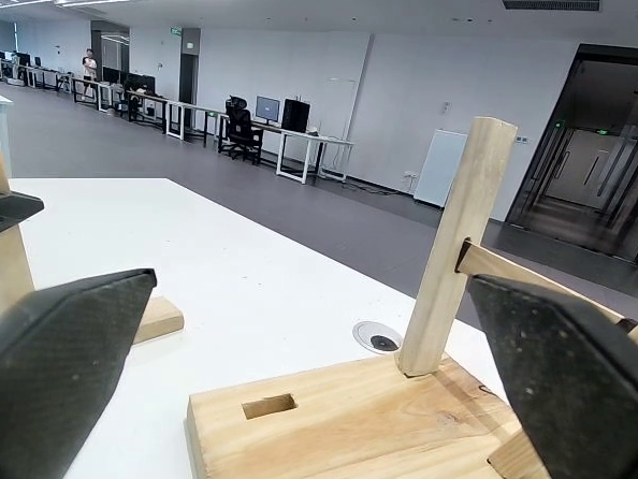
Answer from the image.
In terms of distance to the camera, which is greater: the spot at <420, 456> or the spot at <545, 449>? Answer in a sentence. Measured from the camera, the farther of the spot at <420, 456> and the spot at <545, 449> is the spot at <420, 456>.
checking depth order, the spot at <30, 301> or the spot at <230, 299> nearer the camera? Answer in a sentence. Between the spot at <30, 301> and the spot at <230, 299>, the one more in the foreground is the spot at <30, 301>.
Please give distance of the spot at <545, 449> from the spot at <30, 301>. I need it in cm. Roughly is fine. Answer in a sentence. The 3D distance between the spot at <545, 449> and the spot at <30, 301> comes to 10 centimeters.
For this image, determine the depth of the spot at <136, 456>. I need it in cm. Roughly is fine. Answer in a sentence. The estimated depth of the spot at <136, 456> from the camera is 18 centimeters.
Estimate how far from the lens the spot at <168, 453> is. I need it in cm. Roughly is fine. Answer in a sentence. In camera coordinates, the spot at <168, 453> has a depth of 18 centimeters.
Say the depth of the spot at <164, 293>. I need it in cm. Roughly is fine. Answer in a sentence. Judging by eye, the spot at <164, 293> is 34 centimeters from the camera.
